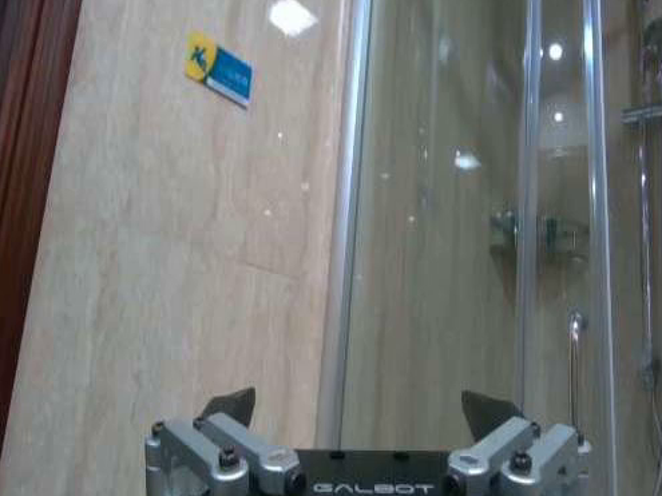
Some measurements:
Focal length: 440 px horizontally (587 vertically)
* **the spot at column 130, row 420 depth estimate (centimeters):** 61.5
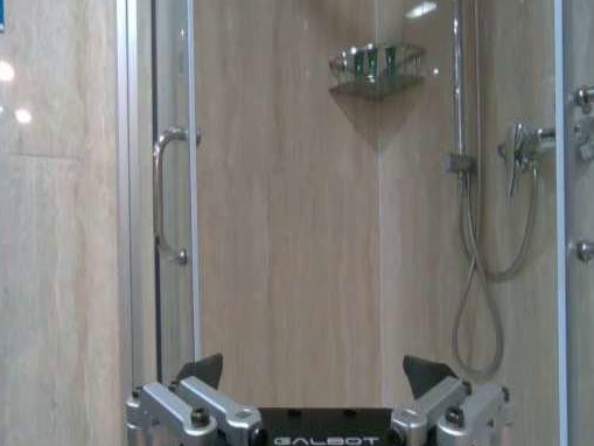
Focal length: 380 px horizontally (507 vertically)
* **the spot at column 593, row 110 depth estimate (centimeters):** 45.2
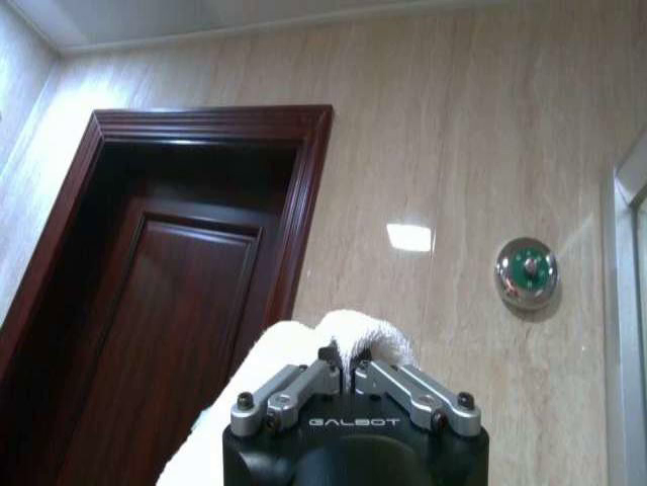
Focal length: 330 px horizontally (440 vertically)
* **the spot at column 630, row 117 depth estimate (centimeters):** 56.6
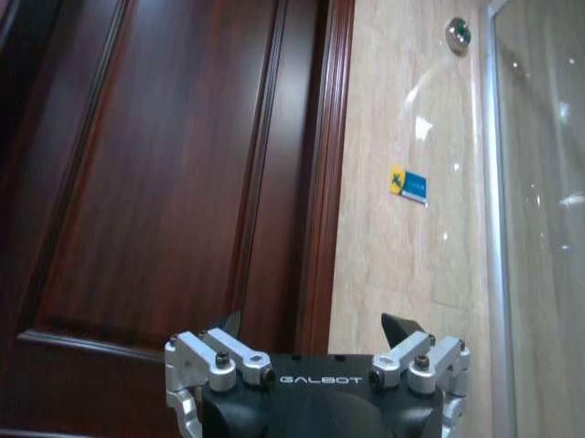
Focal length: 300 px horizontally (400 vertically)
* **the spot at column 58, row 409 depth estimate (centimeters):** 58.6
